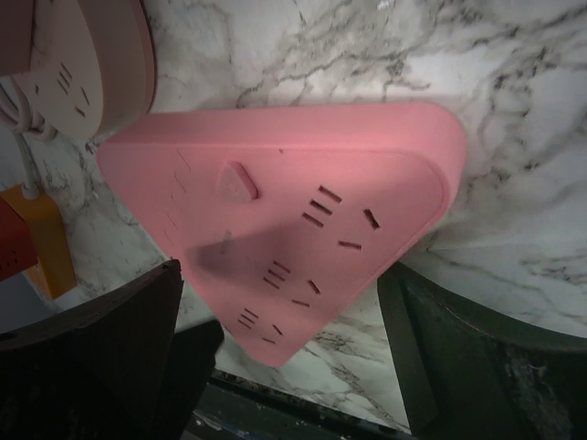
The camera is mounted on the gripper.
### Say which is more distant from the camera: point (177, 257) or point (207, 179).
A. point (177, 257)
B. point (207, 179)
A. point (177, 257)

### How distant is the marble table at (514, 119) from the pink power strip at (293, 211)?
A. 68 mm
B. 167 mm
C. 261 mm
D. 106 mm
A. 68 mm

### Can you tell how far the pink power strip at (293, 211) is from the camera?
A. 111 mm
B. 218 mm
A. 111 mm

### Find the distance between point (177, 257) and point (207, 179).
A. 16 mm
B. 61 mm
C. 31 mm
B. 61 mm

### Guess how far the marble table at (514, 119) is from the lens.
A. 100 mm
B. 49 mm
A. 100 mm

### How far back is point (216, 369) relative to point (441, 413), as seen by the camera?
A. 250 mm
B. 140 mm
A. 250 mm

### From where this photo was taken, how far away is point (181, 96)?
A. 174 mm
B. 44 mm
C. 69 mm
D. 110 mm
A. 174 mm

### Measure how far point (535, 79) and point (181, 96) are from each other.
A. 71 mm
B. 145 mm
B. 145 mm

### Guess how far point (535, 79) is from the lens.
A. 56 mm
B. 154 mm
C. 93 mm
C. 93 mm

